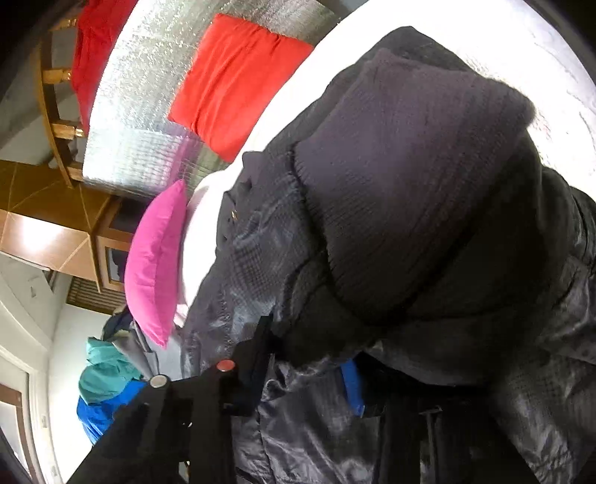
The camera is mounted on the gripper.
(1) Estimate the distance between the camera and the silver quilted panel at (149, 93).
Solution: 48.1 cm.
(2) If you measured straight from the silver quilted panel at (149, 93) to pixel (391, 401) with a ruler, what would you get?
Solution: 93.3 cm.
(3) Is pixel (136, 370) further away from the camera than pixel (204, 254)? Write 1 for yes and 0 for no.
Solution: 1
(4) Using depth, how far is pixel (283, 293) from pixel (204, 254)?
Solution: 42.5 cm.
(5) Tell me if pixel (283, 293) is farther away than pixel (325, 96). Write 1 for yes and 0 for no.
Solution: 0
